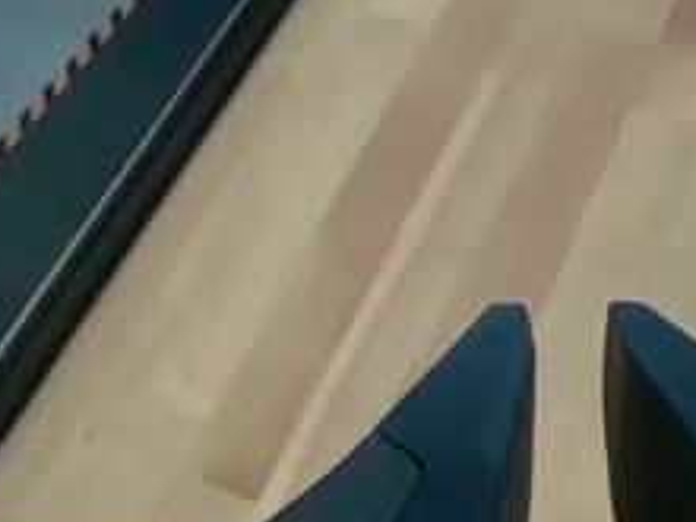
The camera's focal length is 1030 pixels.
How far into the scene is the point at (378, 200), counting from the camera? It's roughly 60.6 centimeters from the lens.
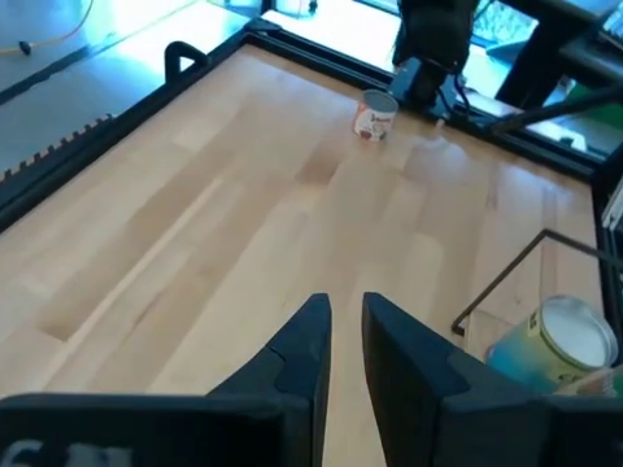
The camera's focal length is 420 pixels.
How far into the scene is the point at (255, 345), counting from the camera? It's roughly 44.3 centimeters from the lens.
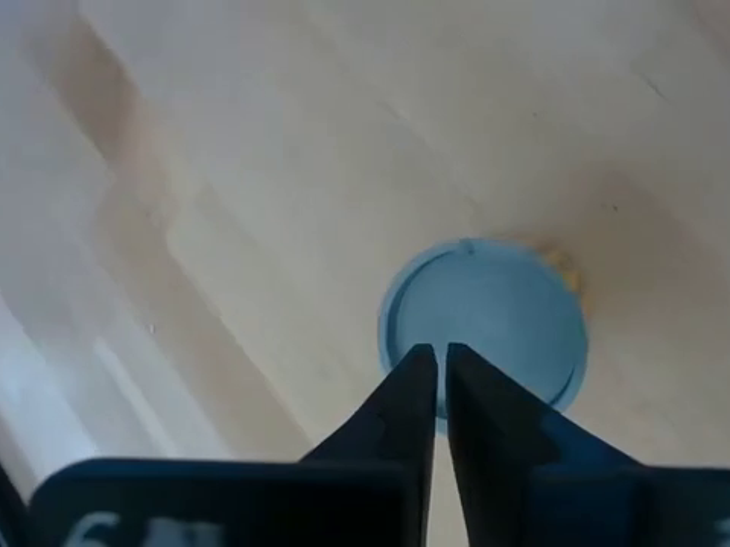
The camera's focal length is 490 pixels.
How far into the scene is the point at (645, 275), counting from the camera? It's roughly 17.7 centimeters from the lens.
